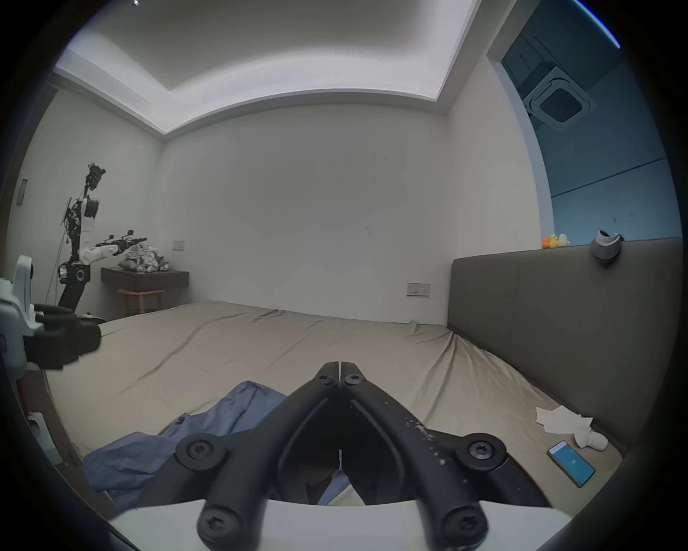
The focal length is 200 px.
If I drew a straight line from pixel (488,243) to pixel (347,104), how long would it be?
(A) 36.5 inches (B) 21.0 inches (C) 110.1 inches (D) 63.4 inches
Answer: D
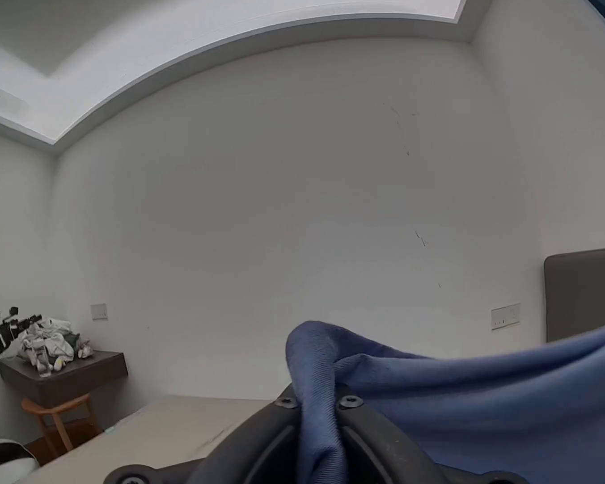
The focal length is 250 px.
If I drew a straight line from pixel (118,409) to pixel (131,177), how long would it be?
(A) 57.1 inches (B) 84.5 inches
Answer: A
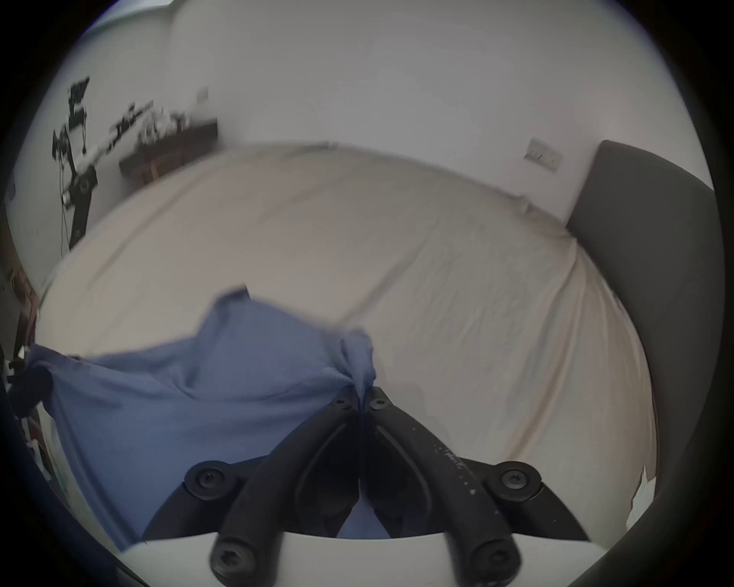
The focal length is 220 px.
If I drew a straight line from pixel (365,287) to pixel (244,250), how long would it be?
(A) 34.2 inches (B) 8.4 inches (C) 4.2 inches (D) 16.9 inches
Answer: B
